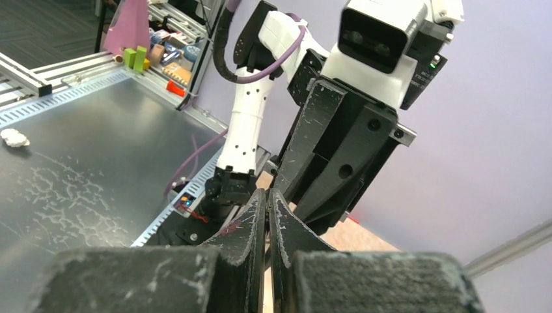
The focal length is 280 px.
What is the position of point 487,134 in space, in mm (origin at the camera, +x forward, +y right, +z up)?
(667, 506, 57)

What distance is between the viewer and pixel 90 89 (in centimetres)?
70.9

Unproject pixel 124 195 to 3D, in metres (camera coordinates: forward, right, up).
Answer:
(0.553, -0.301, -0.073)

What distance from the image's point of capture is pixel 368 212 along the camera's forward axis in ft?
2.90

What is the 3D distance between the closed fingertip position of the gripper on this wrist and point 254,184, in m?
0.40

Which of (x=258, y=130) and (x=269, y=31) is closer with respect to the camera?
(x=269, y=31)

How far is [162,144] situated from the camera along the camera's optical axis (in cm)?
69.7

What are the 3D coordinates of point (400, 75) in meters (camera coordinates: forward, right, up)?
(0.177, 0.078, 0.052)

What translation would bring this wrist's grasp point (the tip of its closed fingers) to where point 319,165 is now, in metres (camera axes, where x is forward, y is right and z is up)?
(0.033, 0.032, 0.016)

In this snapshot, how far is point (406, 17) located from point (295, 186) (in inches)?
4.37

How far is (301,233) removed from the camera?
9.0 cm

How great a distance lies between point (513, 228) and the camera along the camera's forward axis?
77.0cm

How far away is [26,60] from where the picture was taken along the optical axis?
1.71 meters

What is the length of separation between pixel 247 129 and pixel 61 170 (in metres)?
0.36

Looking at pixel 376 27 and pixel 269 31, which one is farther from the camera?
pixel 269 31

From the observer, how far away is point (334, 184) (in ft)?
0.57

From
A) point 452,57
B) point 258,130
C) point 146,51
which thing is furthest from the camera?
point 146,51

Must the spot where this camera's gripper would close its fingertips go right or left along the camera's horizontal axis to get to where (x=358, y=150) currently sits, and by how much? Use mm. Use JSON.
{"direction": "right", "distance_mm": 55}

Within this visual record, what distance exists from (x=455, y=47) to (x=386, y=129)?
1.894 feet

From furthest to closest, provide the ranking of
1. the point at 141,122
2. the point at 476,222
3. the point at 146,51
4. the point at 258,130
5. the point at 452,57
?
the point at 146,51
the point at 476,222
the point at 141,122
the point at 452,57
the point at 258,130

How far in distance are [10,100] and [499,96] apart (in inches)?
41.48

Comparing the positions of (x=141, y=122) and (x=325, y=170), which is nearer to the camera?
(x=325, y=170)

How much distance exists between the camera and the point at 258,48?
494 mm

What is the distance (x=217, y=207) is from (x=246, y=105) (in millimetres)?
217

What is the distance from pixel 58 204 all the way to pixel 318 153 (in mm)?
512

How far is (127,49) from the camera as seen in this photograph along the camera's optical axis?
0.82 metres

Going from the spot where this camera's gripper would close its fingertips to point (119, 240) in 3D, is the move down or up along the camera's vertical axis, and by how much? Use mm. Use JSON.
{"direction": "down", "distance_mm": 124}
